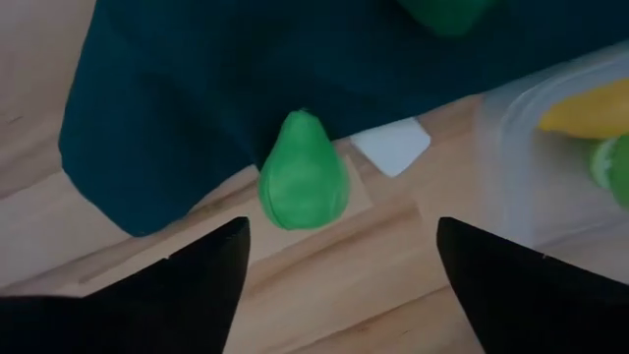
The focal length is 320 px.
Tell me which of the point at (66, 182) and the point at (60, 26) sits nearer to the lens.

point at (60, 26)

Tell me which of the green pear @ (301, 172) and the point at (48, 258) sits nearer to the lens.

green pear @ (301, 172)

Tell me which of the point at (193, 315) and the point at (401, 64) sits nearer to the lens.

point at (193, 315)

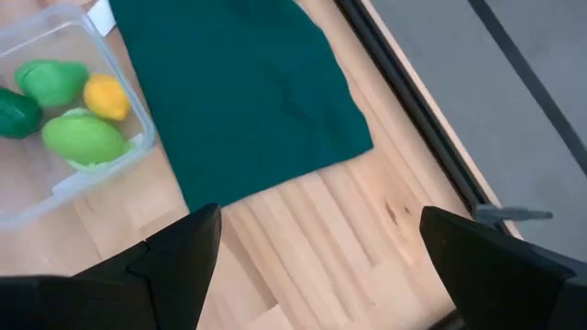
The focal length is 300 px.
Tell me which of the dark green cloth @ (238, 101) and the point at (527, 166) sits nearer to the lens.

dark green cloth @ (238, 101)

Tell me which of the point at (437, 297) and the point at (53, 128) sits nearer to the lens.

point at (53, 128)

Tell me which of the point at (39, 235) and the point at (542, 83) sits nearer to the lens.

point at (39, 235)

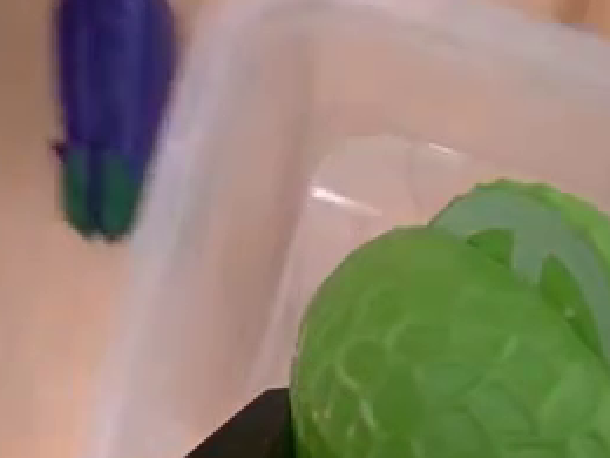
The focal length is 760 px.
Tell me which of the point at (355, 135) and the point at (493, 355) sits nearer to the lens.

point at (493, 355)

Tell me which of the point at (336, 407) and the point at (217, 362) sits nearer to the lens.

point at (336, 407)

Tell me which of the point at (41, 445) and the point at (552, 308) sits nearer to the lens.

point at (552, 308)

